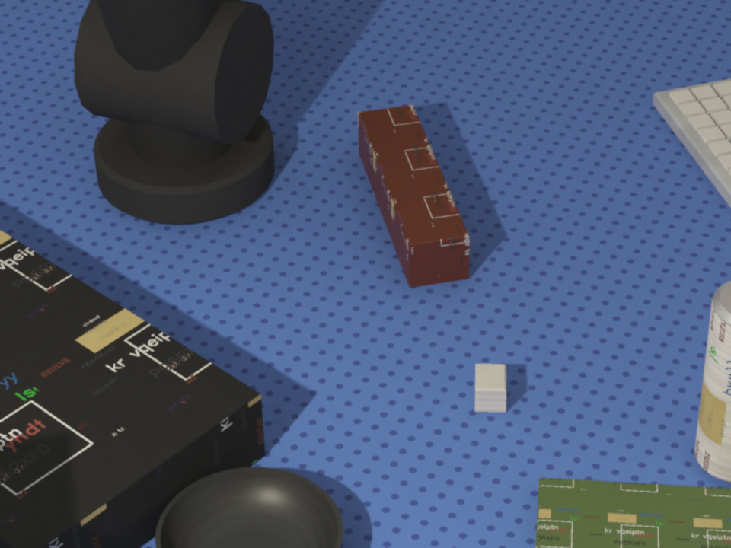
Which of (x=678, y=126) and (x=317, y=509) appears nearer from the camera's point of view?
(x=317, y=509)

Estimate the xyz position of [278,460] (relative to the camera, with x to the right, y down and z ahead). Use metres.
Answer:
(-0.057, 0.122, 1.260)

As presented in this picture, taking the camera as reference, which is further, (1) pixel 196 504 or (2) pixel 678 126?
(2) pixel 678 126

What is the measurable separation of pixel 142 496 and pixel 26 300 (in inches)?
7.78

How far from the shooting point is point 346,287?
4.593ft

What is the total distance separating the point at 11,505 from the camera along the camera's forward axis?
1153 millimetres

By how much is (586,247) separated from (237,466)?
341 millimetres

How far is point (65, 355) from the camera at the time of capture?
1.26 m

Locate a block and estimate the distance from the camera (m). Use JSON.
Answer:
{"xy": [490, 387], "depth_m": 1.279}

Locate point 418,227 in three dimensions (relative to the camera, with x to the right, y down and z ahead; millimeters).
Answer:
(38, -34, 1388)

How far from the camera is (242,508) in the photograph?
1.21 metres

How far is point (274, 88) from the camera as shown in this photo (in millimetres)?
1610

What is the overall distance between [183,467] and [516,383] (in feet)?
0.81

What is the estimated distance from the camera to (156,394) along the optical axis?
4.032 ft

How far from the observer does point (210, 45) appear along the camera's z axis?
138.5cm

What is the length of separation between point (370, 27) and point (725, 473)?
614mm

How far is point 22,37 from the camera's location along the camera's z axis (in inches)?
66.24

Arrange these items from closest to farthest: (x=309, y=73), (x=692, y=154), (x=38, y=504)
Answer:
1. (x=38, y=504)
2. (x=692, y=154)
3. (x=309, y=73)
